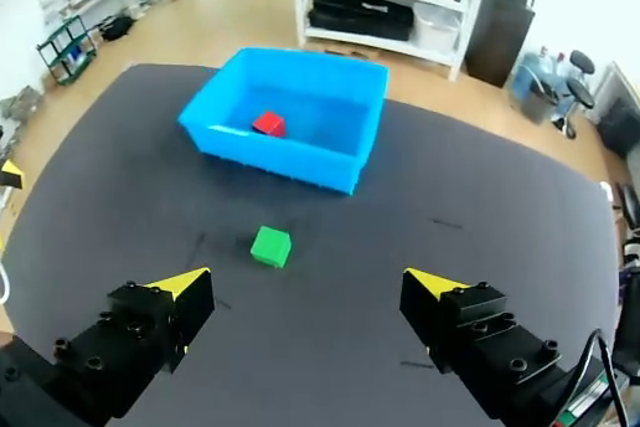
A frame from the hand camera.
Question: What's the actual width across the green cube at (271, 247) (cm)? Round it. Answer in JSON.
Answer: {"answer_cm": 3}

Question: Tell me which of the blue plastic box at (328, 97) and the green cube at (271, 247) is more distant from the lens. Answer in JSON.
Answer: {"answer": "blue plastic box"}

